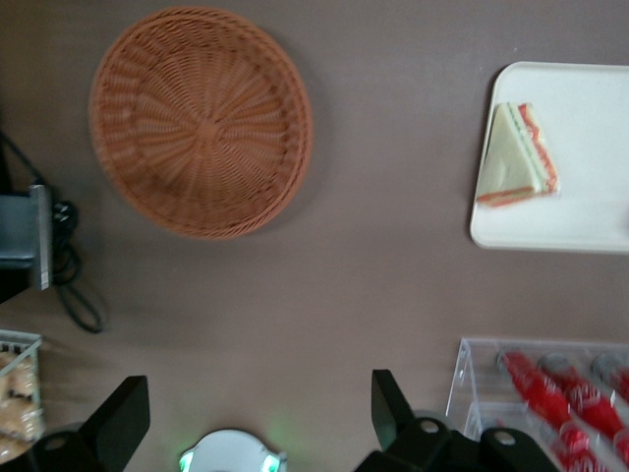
how far away is the sandwich near (518,157) from the camera in this shot
Report lengths in m.
Answer: Around 0.526m.
What distance is the basket near (201,118) from the camera at? Report lengths in m.
Answer: Around 0.534m.
In this picture, how far from the camera is pixel (201,347)? Report lengths in m.
Answer: Around 0.670m.
What depth does the camera see the tray near (590,211) at? Report lengths in m.
Answer: Around 0.582m.
How far into the scene is pixel (524,193), counting from the camera? Report lengths in m.
Answer: Around 0.499m.
How far off is pixel (138,340) from whoever took this picture? Report lengths in m.
Answer: Around 0.667m.
